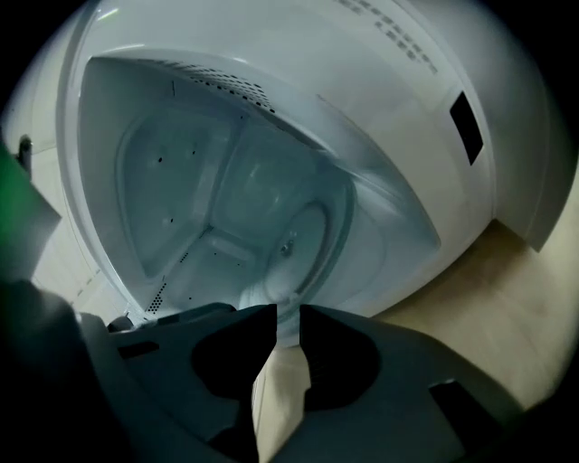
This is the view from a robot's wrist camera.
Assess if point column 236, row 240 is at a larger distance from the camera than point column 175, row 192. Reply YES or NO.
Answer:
YES
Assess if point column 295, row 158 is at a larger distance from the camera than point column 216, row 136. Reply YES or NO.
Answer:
YES
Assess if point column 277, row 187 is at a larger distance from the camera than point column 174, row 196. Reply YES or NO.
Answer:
YES
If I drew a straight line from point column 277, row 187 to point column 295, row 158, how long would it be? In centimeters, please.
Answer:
6.8 cm
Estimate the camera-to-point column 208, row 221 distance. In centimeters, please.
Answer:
32.0 cm
